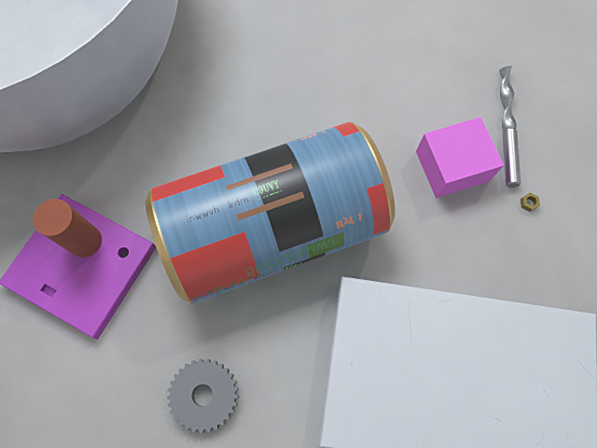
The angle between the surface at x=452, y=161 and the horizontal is 0 degrees.
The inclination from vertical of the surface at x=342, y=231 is 28 degrees.
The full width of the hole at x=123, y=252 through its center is 0.7 cm.
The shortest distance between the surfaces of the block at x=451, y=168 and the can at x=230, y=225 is 4.0 cm.
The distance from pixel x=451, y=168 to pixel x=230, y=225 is 13.7 cm.
